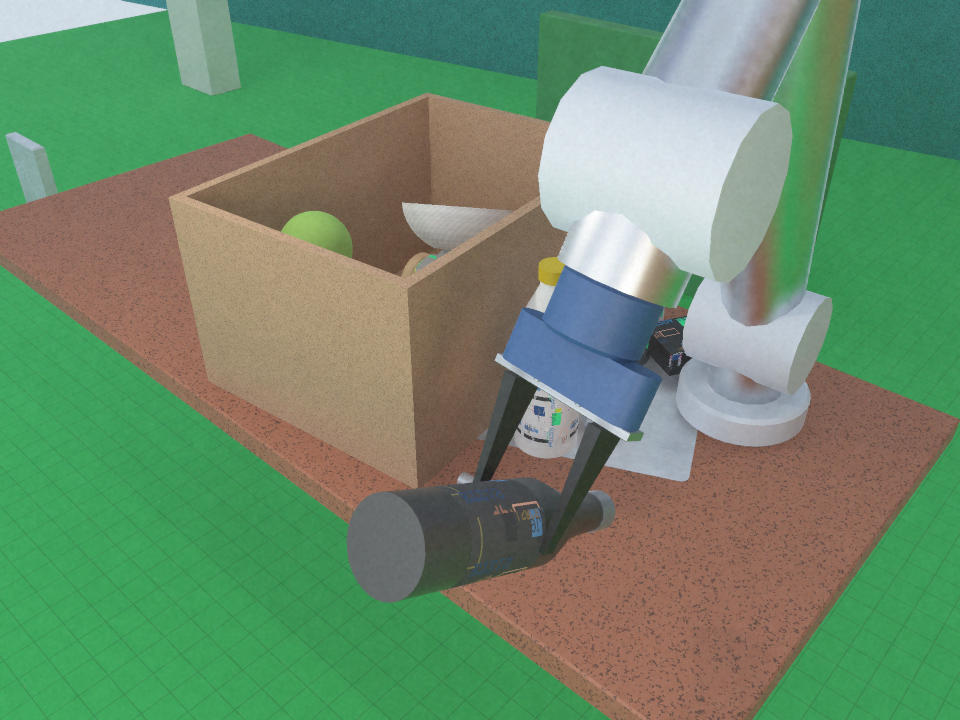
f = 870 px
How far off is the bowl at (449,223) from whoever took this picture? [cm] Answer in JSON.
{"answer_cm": 88.0}
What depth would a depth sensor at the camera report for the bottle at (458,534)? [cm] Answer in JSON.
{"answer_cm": 48.0}
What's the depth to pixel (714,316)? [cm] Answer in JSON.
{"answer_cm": 83.7}
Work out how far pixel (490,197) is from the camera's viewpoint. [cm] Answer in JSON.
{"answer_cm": 110.8}
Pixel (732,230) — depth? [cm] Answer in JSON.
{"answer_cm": 47.6}
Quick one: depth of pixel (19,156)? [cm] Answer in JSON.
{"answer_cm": 227.8}
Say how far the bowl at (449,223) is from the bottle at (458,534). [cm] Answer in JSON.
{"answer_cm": 46.5}
